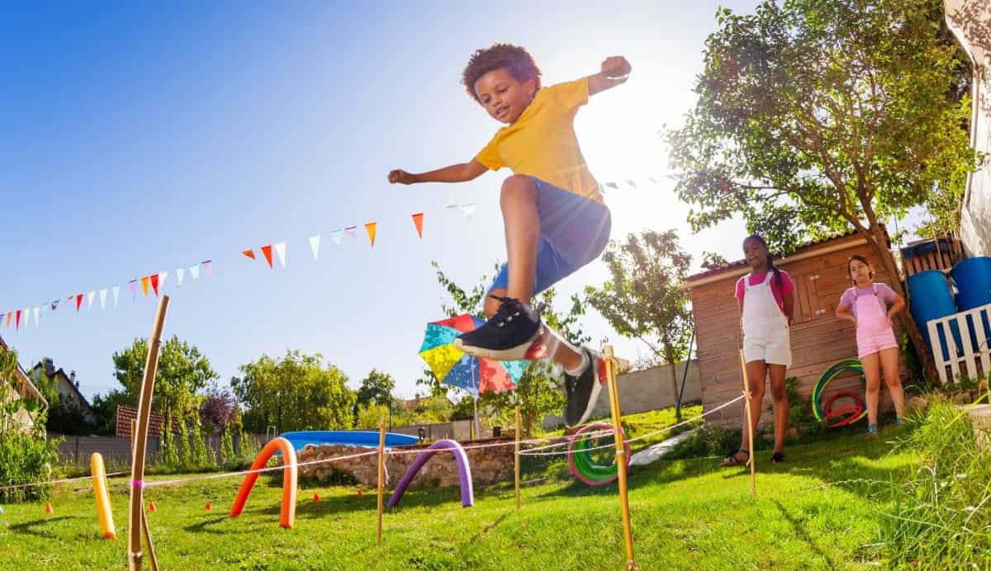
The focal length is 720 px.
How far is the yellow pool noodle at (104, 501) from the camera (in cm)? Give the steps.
Edge pixels: (94, 452), (109, 538)
Real span ≈ 38.9 cm
Apparent span = √((109 - 94)² + (538 - 452)²) = 87 px
Depth = focal length · real span / apparent span = 720 · 38.9 / 87 = 321.9 cm
